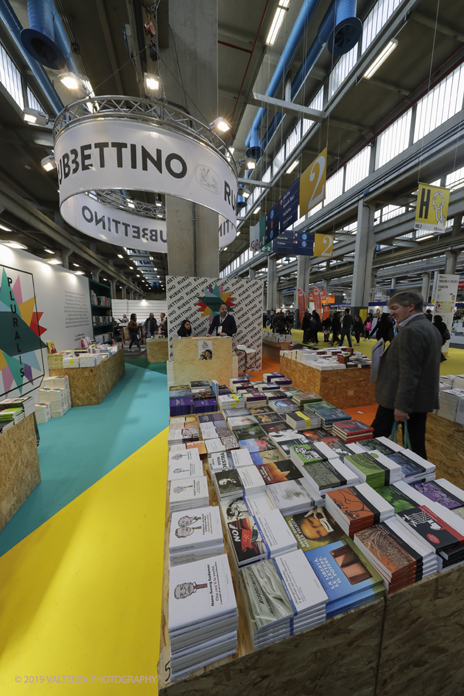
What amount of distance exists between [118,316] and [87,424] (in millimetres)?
14122

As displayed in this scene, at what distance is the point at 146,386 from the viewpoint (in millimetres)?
5719

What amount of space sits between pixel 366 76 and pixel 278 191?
6.38 meters

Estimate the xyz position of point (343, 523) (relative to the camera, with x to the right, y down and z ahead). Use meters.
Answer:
(0.45, 0.71, 1.04)

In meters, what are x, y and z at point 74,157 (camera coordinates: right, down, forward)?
(-1.47, -1.77, 2.39)

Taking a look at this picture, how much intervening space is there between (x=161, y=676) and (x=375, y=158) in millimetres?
13240

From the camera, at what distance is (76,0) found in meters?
3.99

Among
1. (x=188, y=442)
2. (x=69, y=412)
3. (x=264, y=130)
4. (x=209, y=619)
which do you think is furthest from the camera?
(x=264, y=130)

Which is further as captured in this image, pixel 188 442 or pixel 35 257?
pixel 35 257

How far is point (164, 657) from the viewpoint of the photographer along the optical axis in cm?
71

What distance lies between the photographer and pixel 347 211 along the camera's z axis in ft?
37.8

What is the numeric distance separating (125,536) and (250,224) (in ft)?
58.2

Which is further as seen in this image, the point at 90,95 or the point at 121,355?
the point at 121,355

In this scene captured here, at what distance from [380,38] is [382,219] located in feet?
29.0

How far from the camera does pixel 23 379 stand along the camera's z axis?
2.78 metres

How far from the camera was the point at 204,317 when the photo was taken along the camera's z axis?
231 inches

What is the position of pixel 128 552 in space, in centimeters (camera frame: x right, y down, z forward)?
(-72, 144, 181)

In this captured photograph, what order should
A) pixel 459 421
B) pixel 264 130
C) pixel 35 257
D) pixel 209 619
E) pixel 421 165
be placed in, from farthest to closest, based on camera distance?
1. pixel 264 130
2. pixel 421 165
3. pixel 35 257
4. pixel 459 421
5. pixel 209 619

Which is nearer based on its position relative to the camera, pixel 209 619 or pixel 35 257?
pixel 209 619

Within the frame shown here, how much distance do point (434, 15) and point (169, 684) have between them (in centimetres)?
1046

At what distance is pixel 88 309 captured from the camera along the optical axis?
7828 millimetres

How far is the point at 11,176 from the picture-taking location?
7430 mm

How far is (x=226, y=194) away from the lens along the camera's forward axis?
298 cm
